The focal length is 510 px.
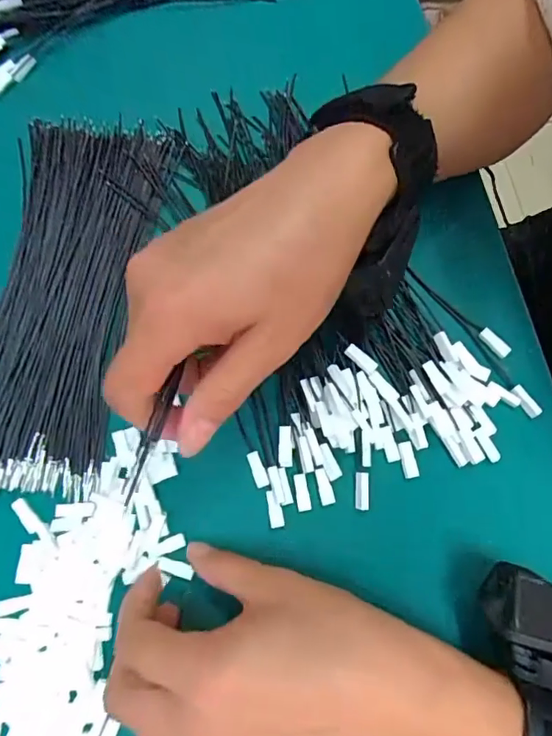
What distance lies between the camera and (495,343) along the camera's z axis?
28.1 centimetres

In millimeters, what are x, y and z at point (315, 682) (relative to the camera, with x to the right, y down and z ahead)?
(16, 122, 195)

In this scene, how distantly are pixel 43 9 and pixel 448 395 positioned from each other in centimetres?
36.0

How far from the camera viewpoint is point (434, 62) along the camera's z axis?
0.265 m

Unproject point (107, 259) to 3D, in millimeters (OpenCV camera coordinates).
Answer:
(-99, -65, 312)

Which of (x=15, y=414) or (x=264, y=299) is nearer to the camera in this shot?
(x=264, y=299)

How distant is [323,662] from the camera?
0.656 ft

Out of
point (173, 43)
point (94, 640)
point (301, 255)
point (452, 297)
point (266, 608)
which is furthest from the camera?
point (173, 43)

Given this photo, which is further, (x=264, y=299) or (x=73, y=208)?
(x=73, y=208)

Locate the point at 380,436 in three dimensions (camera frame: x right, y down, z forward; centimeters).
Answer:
(5.9, 3.8, 27.4)

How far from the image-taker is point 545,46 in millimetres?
253

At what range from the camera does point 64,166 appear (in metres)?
0.324

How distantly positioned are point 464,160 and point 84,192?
0.233m

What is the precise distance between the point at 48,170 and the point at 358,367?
22.7cm

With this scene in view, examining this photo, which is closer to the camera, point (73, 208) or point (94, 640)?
point (94, 640)

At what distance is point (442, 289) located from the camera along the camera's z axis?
292mm

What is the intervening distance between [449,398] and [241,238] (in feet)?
0.491

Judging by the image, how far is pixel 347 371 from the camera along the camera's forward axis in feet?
0.908

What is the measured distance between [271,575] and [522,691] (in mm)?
114

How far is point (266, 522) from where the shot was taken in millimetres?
273

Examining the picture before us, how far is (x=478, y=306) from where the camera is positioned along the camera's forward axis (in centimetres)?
29.1

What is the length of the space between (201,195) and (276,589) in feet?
0.764

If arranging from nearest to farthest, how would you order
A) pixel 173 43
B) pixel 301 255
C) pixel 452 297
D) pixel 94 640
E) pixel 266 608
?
pixel 301 255 → pixel 266 608 → pixel 94 640 → pixel 452 297 → pixel 173 43
